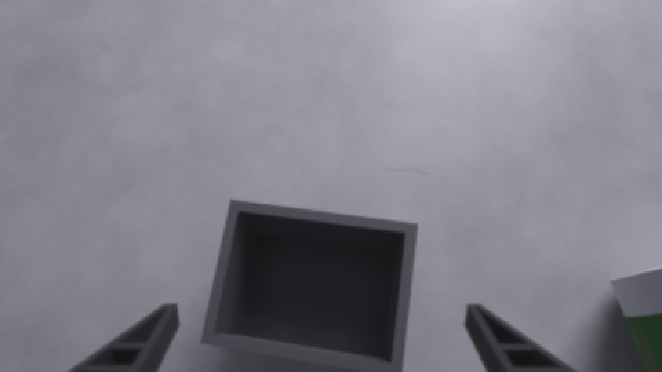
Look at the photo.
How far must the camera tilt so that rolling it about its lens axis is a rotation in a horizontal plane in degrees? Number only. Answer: 19
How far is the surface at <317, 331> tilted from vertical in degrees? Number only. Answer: 90
